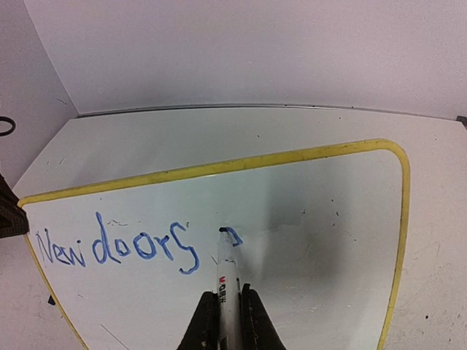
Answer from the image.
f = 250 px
1. Left or right of the gripper: the whiteboard at (317, 222)?
right
2. Along the approach direction, how far is the white marker at (228, 277) past the fingertips (cm)?
approximately 1.0 cm
3. Determine if the end effector, advanced 6 cm along its pointing direction, would still be short of the whiteboard at (317, 222). (Y/N)
N
